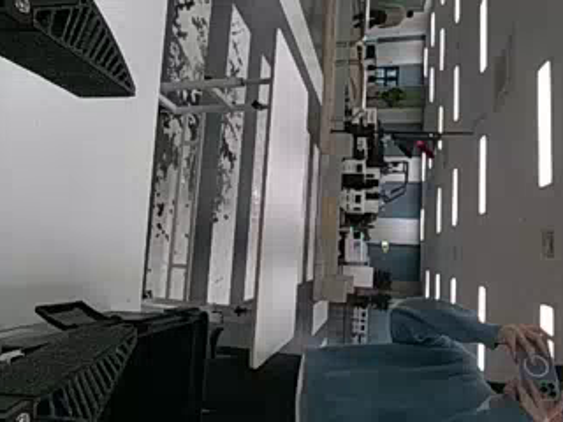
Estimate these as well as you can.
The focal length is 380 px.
Let me know the depth of the spot at (x=359, y=80). Use metres. Answer: Roughly 7.47 meters.
How much is the distance from the spot at (x=433, y=201) to the spot at (x=489, y=189) in metres? Answer: 4.09 meters
depth check: the spot at (x=489, y=189) beyond the spot at (x=296, y=72)? (yes/no) Answer: yes
Report the depth value at the spot at (x=433, y=201). Use metres. Answer: Its depth is about 9.63 meters.
how far away is the spot at (x=168, y=30) from the camera in this shot
Use metres. Answer: 1.97 meters, roughly.
How far does the camera sit from the spot at (x=53, y=125) in metres? Answer: Somewhere near 0.45 meters.
camera to the spot at (x=227, y=294) distance pls
Use metres. Answer: Around 2.92 meters.
Between the spot at (x=168, y=30) and the spot at (x=53, y=125), what's the distance in metres? Answer: Looks like 1.77 meters.
